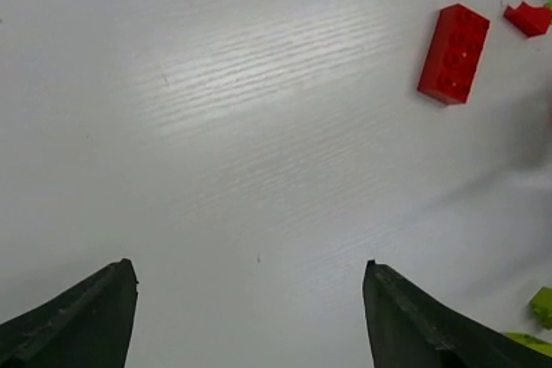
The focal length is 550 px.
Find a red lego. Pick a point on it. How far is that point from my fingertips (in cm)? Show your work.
Where the fingertips would meet: at (247, 277), depth ~ 14.9 cm
Red lego: at (458, 38), depth ~ 38.5 cm
Ahead = object depth - fingertip depth = 38.5 - 14.9 = 23.6 cm
Right of the fingertips ~ 13.8 cm
Down from the fingertips ~ -13.8 cm
Straight-line distance = sqrt(ahead**2 + right**2 + down**2) = sqrt(23.6**2 + 13.8**2 + (-13.8)**2) = 30.6 cm
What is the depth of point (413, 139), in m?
0.40
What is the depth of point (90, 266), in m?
0.33
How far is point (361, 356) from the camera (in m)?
0.41
